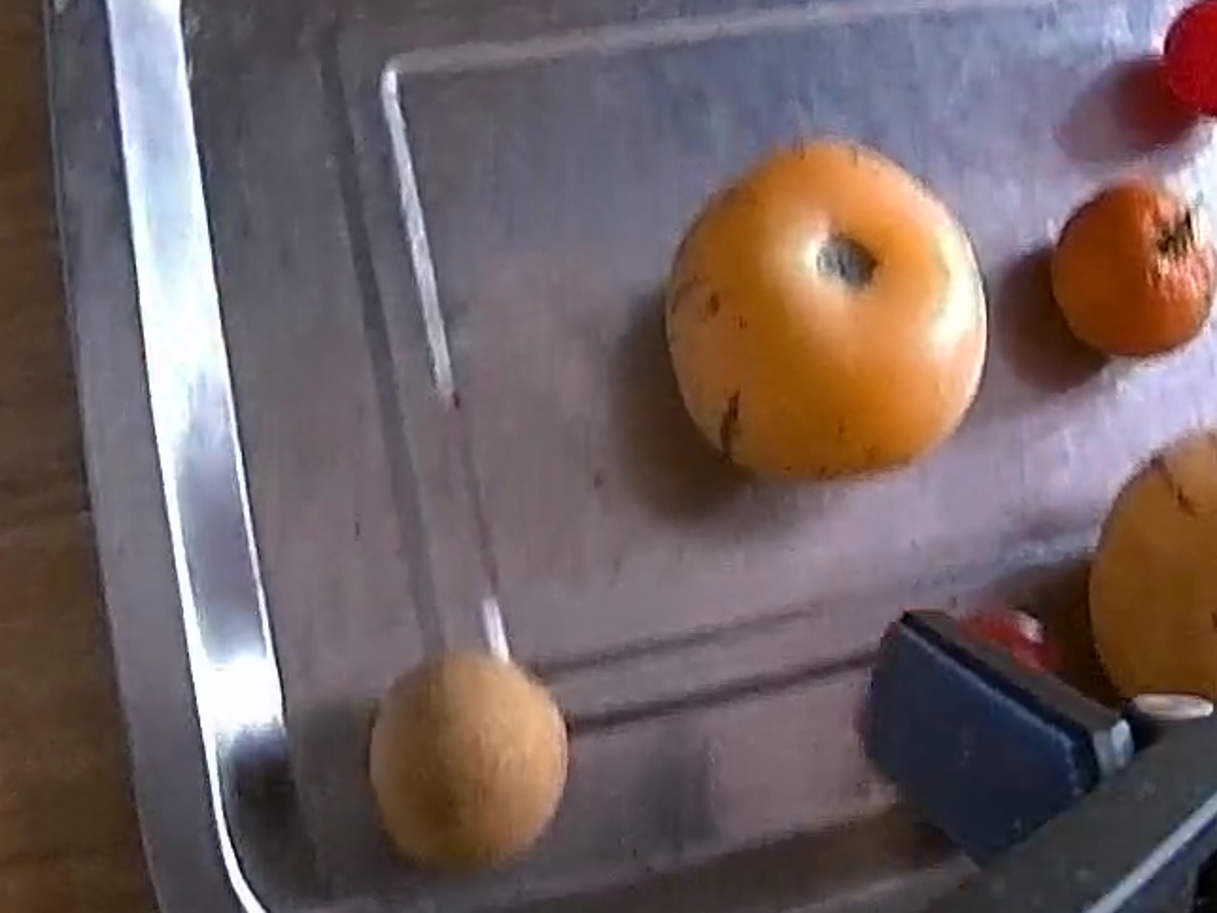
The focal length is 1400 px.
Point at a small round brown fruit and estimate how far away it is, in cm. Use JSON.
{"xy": [469, 736], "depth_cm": 17.2}
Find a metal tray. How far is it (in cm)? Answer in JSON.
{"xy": [407, 61], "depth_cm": 23.0}
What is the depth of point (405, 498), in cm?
20.5
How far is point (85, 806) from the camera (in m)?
0.19
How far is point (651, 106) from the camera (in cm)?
23.0
